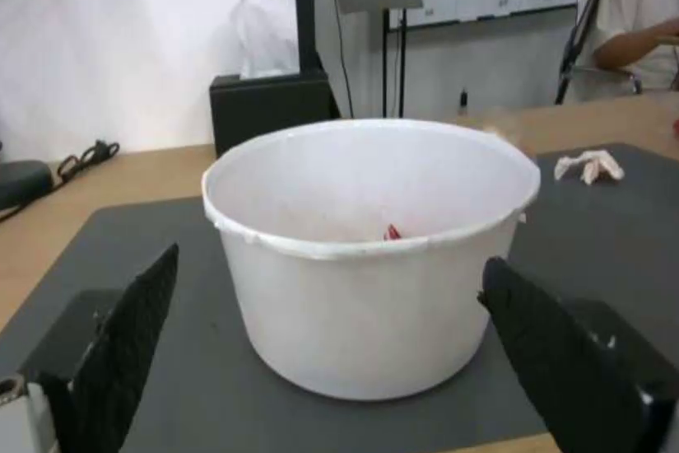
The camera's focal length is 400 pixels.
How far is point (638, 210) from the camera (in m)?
0.422
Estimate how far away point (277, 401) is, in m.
0.260
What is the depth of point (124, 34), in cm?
72.8
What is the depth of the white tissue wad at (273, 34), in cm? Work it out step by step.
Actual size: about 10.0 cm
Endpoints: (238, 38), (297, 32)
Size in pixels = sqrt((297 - 238)^2 + (38 - 32)^2) = 59 px
Depth = focal length * actual size / size in pixels = 400 * 10.0 / 59 = 67.8 cm
